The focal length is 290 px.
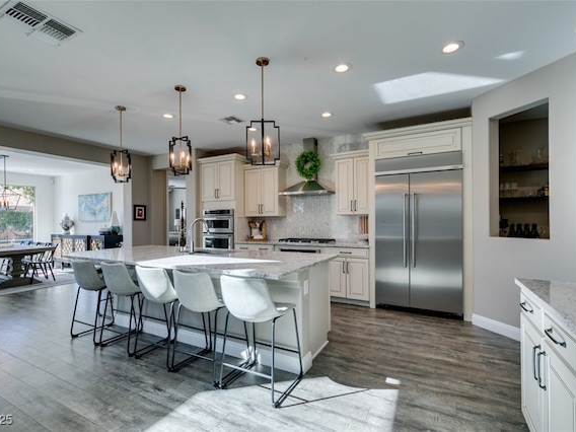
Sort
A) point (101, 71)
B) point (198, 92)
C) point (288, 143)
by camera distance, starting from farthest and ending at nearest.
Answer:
1. point (288, 143)
2. point (198, 92)
3. point (101, 71)

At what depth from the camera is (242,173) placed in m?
5.92

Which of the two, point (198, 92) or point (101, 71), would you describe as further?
point (198, 92)

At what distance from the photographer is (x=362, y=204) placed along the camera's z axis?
16.1 ft

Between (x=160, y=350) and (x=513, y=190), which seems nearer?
(x=160, y=350)

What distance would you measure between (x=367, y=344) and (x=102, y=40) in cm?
380

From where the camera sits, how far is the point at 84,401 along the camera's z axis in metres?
2.12

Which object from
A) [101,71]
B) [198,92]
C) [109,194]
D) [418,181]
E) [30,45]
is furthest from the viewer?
[109,194]

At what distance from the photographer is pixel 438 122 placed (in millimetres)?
4080

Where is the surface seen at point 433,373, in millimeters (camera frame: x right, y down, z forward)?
(1246, 1353, 2559)

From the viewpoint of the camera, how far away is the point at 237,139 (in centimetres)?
552

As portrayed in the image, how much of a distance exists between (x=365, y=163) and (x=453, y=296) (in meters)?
2.32

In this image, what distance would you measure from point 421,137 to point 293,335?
10.5 ft

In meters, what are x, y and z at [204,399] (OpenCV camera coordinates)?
(-0.63, 1.36, 2.17)

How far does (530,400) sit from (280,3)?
2999mm

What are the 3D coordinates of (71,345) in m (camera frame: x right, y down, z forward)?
(-2.31, 1.38, 3.07)

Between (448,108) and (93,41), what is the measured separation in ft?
13.7

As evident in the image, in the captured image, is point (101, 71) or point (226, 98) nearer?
point (101, 71)

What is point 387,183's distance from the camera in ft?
14.4

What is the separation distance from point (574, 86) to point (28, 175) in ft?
41.1

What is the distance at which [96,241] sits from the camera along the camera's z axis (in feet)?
25.8

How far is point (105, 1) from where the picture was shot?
1993 mm

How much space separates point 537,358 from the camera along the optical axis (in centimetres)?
160
